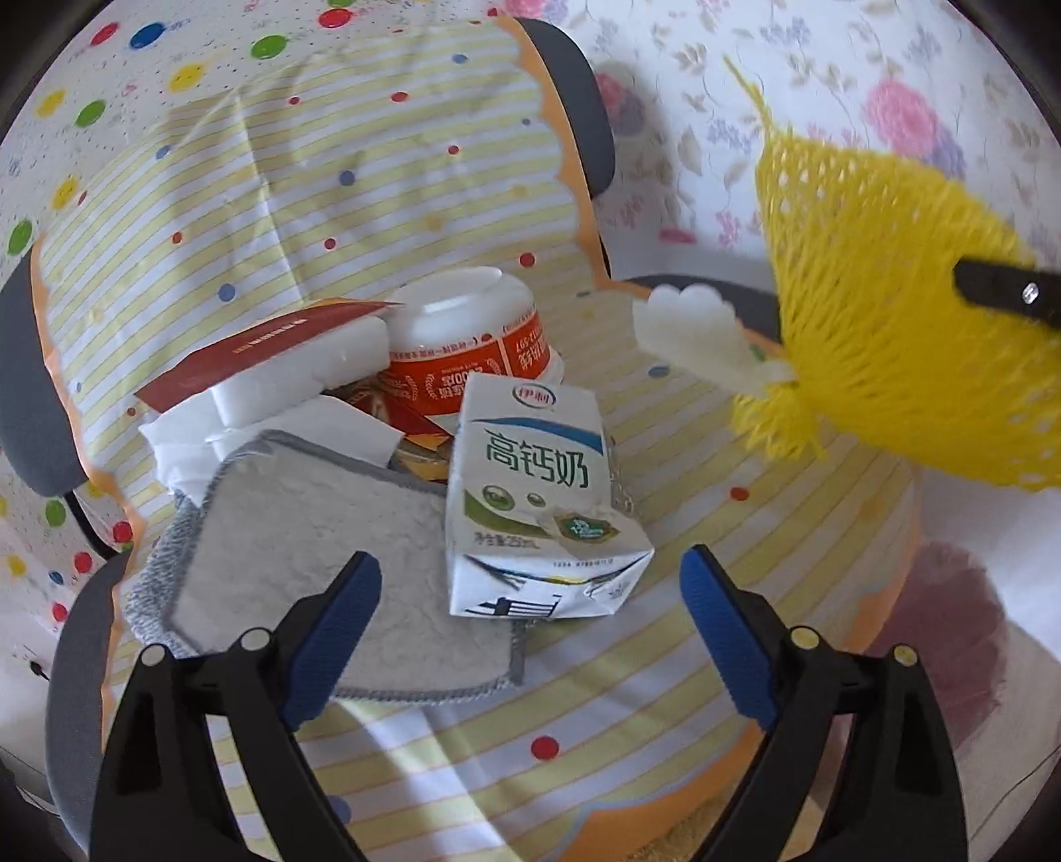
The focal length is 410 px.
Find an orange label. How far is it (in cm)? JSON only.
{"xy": [429, 378], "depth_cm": 22.8}
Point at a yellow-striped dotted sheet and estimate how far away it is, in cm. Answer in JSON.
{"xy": [373, 166], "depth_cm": 26.2}
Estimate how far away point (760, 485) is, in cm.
17.5
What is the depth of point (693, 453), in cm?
20.0
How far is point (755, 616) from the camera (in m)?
0.074
